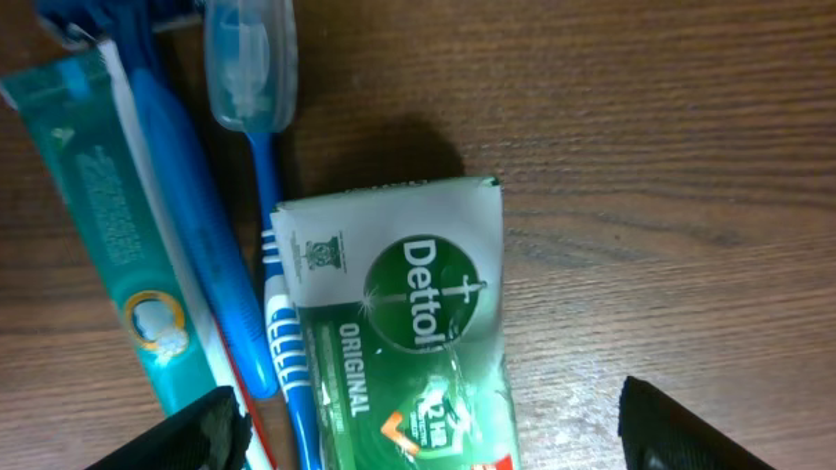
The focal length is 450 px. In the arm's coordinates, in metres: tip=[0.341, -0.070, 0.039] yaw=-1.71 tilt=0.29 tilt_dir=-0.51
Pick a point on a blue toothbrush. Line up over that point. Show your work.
Blue toothbrush: at (252, 28)
Where the gripper would land: (405, 384)
Error right in the image ≈ -0.034 m
Error up in the image ≈ 0.081 m
Image right, in the arm's axes = (cos(yaw), sin(yaw)) = (cos(-1.71), sin(-1.71)) = (-0.139, -0.990)
Image up, in the arm's axes = (-sin(yaw), cos(yaw)) = (0.990, -0.139)
Move = error right × image right + error up × image up = -0.034 × (-0.139, -0.990) + 0.081 × (0.990, -0.139) = (0.085, 0.022) m
Target = tip + move = (0.341, -0.070) + (0.085, 0.022) = (0.426, -0.048) m
Distance to move = √(0.085² + 0.022²) = 0.088 m
Lined up already (within 0.02 m)? 0.088 ≥ 0.02, so no
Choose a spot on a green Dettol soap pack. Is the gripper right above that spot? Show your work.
Green Dettol soap pack: at (390, 249)
Where the gripper would land: (405, 384)
Error right in the image ≈ -0.003 m
Error up in the image ≈ 0.032 m
Image right, in the arm's axes = (cos(yaw), sin(yaw)) = (cos(-1.71), sin(-1.71)) = (-0.139, -0.990)
Image up, in the arm's axes = (-sin(yaw), cos(yaw)) = (0.990, -0.139)
Move = error right × image right + error up × image up = -0.003 × (-0.139, -0.990) + 0.032 × (0.990, -0.139) = (0.032, -0.001) m
Target = tip + move = (0.341, -0.070) + (0.032, -0.001) = (0.373, -0.071) m
Distance to move = √(0.032² + (-0.001)²) = 0.032 m
Lined up (within 0.02 m)? 0.032 ≥ 0.02, so no
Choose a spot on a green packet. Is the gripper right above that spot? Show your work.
Green packet: at (71, 97)
Where the gripper would land: (405, 384)
Error right in the image ≈ -0.082 m
Error up in the image ≈ 0.068 m
Image right, in the arm's axes = (cos(yaw), sin(yaw)) = (cos(-1.71), sin(-1.71)) = (-0.139, -0.990)
Image up, in the arm's axes = (-sin(yaw), cos(yaw)) = (0.990, -0.139)
Move = error right × image right + error up × image up = -0.082 × (-0.139, -0.990) + 0.068 × (0.990, -0.139) = (0.079, 0.072) m
Target = tip + move = (0.341, -0.070) + (0.079, 0.072) = (0.420, 0.002) m
Distance to move = √(0.079² + 0.072²) = 0.107 m
Lined up (within 0.02 m)? 0.107 ≥ 0.02, so no
